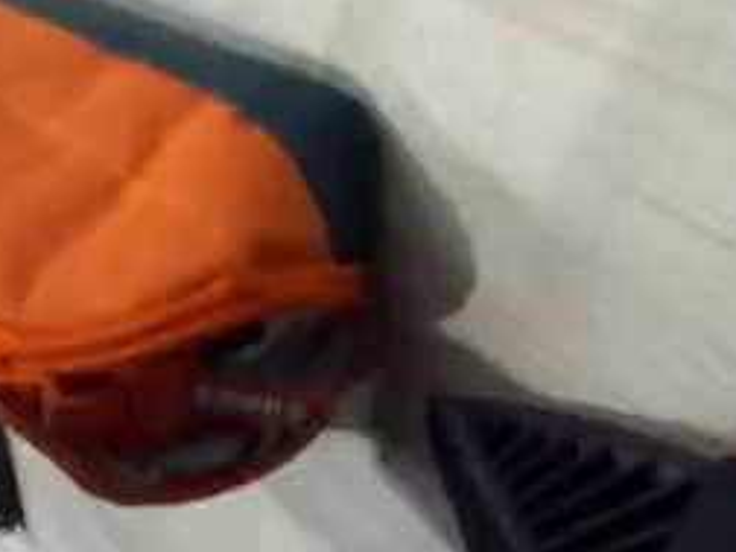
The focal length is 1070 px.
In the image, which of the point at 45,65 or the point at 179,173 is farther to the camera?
the point at 45,65

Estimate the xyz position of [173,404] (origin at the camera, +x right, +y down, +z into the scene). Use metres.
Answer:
(-0.036, 0.024, 0.193)

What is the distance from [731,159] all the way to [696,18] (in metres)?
0.022

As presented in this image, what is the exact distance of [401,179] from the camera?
224 mm

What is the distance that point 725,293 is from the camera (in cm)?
17.9

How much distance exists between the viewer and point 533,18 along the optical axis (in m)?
0.197

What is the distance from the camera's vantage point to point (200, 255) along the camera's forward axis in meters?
0.186

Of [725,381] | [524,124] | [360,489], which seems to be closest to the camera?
[725,381]

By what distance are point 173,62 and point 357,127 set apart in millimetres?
43

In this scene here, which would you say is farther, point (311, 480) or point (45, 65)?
point (311, 480)

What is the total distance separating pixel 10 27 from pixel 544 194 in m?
0.136

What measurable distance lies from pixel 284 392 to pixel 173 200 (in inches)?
1.66

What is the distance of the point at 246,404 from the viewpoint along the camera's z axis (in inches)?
7.86

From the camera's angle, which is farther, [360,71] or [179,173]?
[360,71]

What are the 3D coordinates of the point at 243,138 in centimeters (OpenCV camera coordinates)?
(-2.4, -2.7, 20.7)

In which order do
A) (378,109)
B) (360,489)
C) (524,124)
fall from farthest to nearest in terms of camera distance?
(360,489) → (378,109) → (524,124)

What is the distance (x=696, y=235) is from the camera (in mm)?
181

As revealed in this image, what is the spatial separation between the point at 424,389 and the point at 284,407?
36 millimetres

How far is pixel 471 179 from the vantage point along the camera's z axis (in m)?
0.211

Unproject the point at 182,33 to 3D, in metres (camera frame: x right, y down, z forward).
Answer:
(-0.043, -0.057, 0.247)

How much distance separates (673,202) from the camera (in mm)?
183

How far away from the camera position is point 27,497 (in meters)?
0.380

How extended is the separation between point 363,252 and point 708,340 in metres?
0.071
